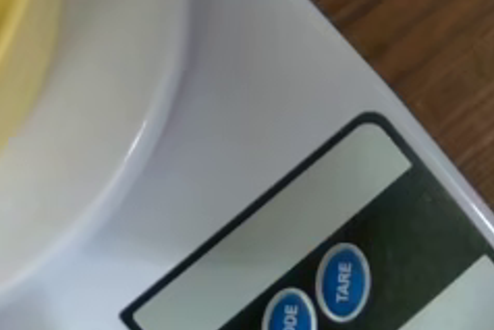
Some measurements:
Query: Give me the range from the camera to the scale. Measure in cm.
Result: Approx. 13.8 cm
Query: How wide is the blue TARE button at (343, 270) where the fingers would close on it? Measure in cm.
Result: Approx. 1.1 cm
Query: distance camera the blue TARE button at (343, 270)
Measure in cm.
Result: Approx. 13.8 cm
